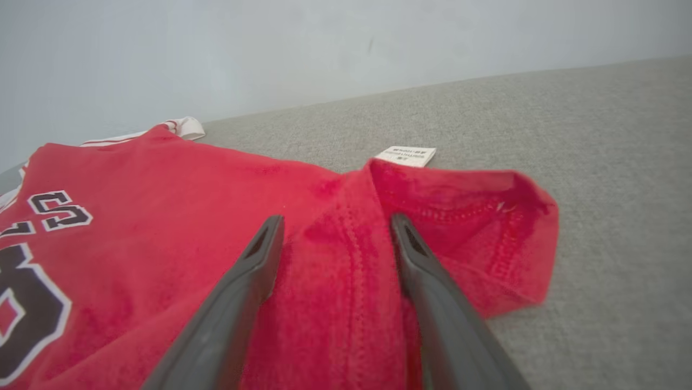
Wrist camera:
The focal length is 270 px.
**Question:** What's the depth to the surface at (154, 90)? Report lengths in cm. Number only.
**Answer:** 39.6

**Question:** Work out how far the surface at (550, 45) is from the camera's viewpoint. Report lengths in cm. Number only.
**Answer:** 27.6

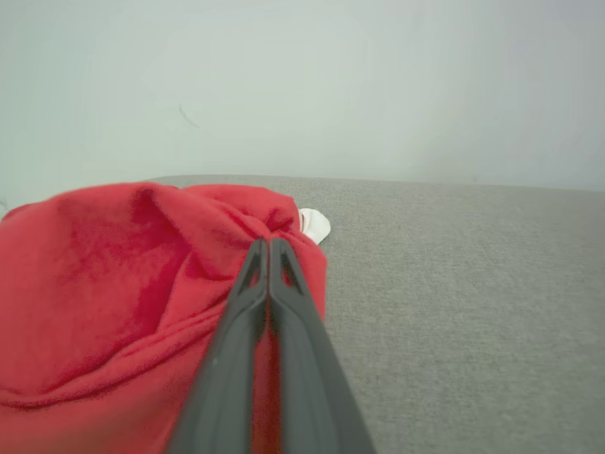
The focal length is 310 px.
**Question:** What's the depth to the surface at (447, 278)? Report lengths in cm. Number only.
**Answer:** 18.2

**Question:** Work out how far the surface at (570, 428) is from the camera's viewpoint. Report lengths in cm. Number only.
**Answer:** 12.1

